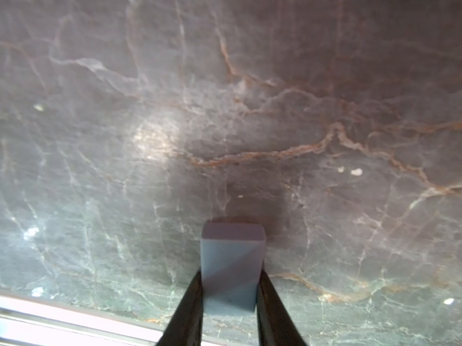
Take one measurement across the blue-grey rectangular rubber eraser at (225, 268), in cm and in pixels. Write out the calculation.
True size ≈ 2.5 cm
Edges: (201, 267), (261, 270)
Apparent size = √((261 - 201)² + (270 - 267)²) = 60 px
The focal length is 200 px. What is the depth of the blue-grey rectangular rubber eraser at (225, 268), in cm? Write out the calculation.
Distance = focal length · true size / apparent size = 200 · 2.5 / 60 = 8.3 cm
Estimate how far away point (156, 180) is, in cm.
7.3
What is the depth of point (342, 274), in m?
0.10
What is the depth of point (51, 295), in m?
0.10
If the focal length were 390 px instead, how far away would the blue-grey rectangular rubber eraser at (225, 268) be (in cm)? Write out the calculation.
Distance = focal length · true size / apparent size = 390 · 2.5 / 60 = 16.2 cm
